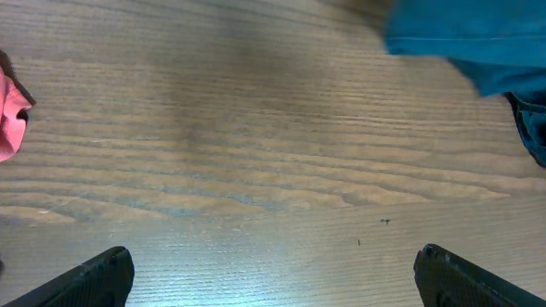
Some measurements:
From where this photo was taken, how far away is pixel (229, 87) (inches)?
~11.8 in

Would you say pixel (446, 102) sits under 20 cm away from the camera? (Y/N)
N

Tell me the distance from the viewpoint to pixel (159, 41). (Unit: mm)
~293 mm

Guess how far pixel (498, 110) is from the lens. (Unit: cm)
~36.2 cm

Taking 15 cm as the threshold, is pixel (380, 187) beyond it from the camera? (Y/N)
Y

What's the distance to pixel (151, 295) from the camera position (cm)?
~25.7 cm

